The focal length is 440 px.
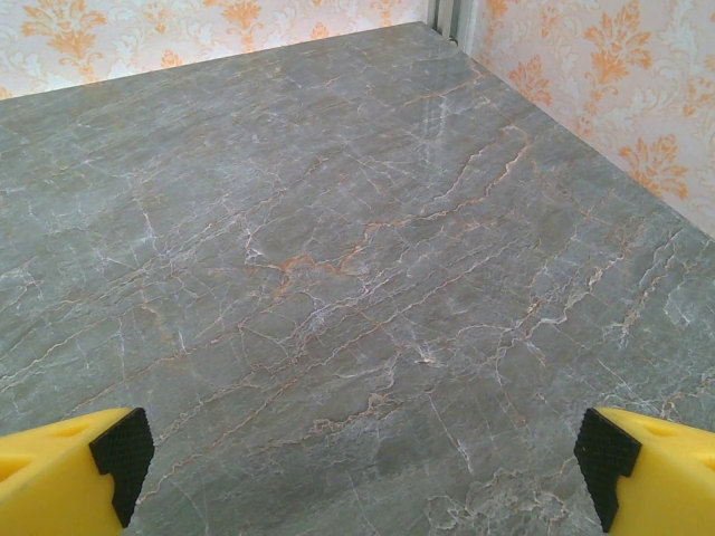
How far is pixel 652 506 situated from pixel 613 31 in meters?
0.33

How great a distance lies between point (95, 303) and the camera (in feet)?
0.67

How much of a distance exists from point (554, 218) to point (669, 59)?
0.449ft

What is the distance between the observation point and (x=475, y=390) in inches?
6.77

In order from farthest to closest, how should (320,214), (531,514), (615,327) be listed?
(320,214), (615,327), (531,514)

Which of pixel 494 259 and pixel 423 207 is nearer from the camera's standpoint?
pixel 494 259

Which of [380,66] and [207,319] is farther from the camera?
[380,66]

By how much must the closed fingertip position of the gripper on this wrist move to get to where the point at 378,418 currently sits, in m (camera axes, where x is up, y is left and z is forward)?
(-0.023, -0.006, 0.072)

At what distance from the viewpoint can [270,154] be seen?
282mm

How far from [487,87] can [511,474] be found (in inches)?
11.09

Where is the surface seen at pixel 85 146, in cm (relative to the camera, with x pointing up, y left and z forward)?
(8.0, 18.9, 29.5)

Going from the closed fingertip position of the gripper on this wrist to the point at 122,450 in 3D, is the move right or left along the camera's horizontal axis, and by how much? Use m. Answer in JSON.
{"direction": "left", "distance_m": 0.046}

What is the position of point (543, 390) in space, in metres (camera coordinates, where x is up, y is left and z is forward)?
(-0.050, -0.071, 0.171)

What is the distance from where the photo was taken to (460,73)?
351 mm

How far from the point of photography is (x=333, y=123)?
305 millimetres

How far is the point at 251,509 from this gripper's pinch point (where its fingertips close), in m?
0.08

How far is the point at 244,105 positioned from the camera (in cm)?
32.5

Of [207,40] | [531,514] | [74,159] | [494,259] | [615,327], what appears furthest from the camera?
[207,40]

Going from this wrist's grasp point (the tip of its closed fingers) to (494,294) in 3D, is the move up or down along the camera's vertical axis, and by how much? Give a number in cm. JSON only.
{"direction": "up", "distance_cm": 2.1}

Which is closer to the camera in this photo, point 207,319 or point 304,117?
point 207,319

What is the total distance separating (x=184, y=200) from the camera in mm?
254

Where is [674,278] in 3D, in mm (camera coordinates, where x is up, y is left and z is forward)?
(-7, -148, 206)

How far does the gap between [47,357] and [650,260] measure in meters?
0.28

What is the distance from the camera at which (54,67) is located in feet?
1.16

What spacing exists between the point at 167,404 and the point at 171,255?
8.4cm

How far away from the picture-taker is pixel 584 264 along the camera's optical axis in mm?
214

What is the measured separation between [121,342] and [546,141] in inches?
10.64
